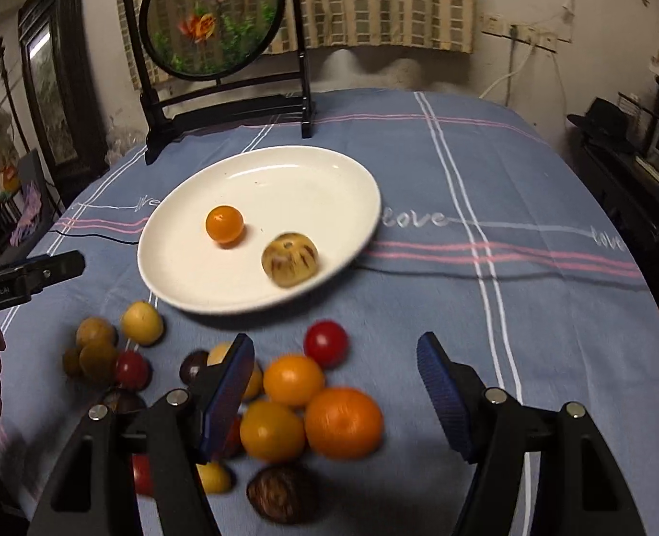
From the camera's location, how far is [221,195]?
1.148 ft

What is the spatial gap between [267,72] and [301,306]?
1.123 meters

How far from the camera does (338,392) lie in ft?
0.505

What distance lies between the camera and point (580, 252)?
0.733 ft

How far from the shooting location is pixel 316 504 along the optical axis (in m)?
0.125

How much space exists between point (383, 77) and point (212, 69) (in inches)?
29.69

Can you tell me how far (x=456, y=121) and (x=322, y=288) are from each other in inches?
15.96

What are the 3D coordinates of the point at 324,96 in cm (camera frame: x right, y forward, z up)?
(-1.5, 60.9, 40.2)

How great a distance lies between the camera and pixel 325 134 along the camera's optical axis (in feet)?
1.517

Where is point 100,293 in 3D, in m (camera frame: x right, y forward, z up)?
(-0.264, 0.264, -0.031)

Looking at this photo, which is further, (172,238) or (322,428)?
(172,238)

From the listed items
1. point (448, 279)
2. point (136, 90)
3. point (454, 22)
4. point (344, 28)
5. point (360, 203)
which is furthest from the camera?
point (136, 90)

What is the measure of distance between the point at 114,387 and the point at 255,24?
22.17 inches

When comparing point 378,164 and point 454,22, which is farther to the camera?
point 454,22

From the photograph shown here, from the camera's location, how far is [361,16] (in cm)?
72.0

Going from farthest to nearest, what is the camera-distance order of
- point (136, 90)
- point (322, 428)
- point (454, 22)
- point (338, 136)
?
point (136, 90) → point (454, 22) → point (338, 136) → point (322, 428)

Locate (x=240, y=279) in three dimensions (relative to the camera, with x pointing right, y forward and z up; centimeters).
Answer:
(-8.0, 25.7, -1.0)

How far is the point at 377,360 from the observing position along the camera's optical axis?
7.71 inches

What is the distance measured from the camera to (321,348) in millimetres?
183

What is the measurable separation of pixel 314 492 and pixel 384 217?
0.249 meters

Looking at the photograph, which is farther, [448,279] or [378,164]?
[378,164]

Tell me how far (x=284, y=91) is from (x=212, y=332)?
112.0 cm

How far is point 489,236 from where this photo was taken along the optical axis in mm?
253
